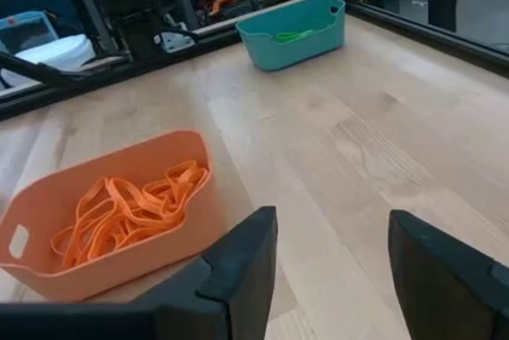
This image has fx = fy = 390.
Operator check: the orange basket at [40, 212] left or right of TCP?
Left

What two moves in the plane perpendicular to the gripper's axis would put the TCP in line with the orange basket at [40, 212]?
Left: 224 mm and down: 101 mm

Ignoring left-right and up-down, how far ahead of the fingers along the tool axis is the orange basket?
Around 188 mm

